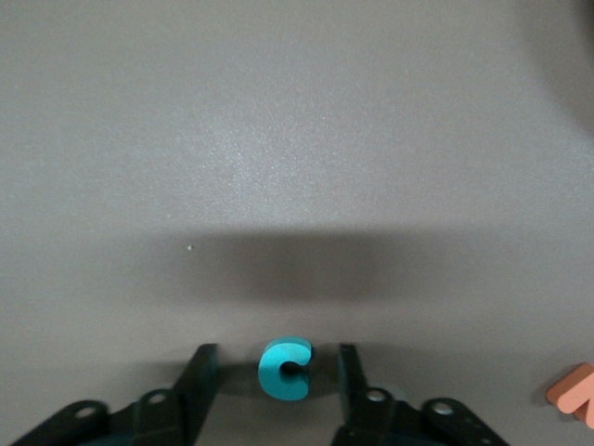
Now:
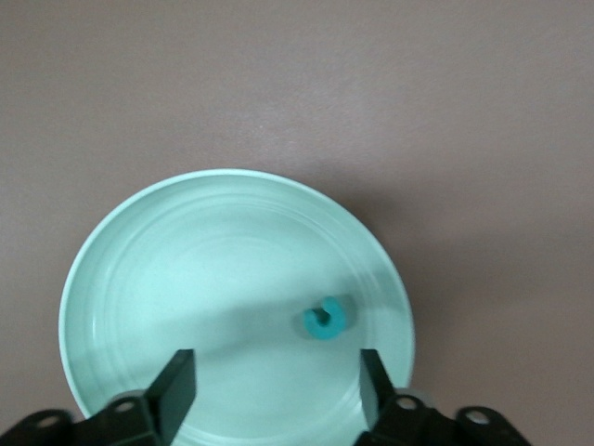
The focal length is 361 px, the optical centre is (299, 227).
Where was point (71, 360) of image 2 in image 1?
out of view
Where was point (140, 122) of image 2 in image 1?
out of view
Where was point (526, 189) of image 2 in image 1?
[4, 327]
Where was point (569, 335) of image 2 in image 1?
out of view
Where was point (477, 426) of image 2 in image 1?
on the gripper
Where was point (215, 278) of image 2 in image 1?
out of view
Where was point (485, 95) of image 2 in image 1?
out of view
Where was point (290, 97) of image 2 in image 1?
out of view
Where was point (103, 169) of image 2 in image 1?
out of view
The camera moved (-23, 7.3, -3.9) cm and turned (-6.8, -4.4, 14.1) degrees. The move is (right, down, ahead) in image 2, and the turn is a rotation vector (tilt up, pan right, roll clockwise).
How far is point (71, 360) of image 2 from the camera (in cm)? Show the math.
In image 1: out of view, so can't triangulate
Depth by eye ≈ 20.4 cm
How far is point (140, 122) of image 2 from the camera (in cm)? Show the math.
In image 1: out of view, so can't triangulate
Depth by eye ≈ 20.4 cm
